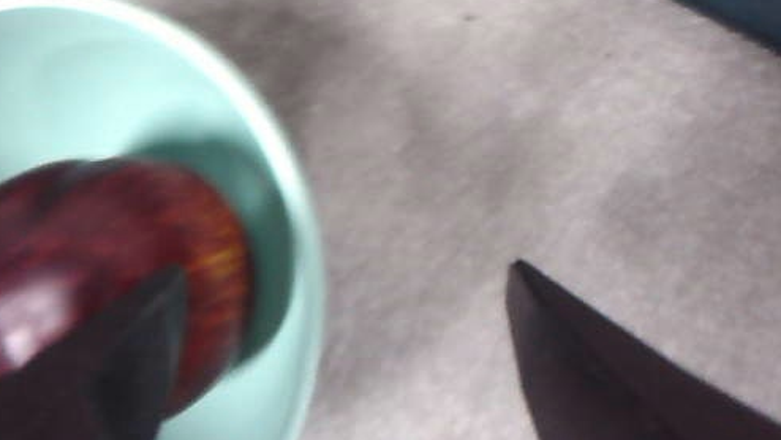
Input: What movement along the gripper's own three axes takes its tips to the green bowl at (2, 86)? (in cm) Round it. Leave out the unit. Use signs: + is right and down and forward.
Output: (-8, -2, +5)
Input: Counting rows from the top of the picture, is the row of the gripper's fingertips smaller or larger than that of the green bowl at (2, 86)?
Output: larger
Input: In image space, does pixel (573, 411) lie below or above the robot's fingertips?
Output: below
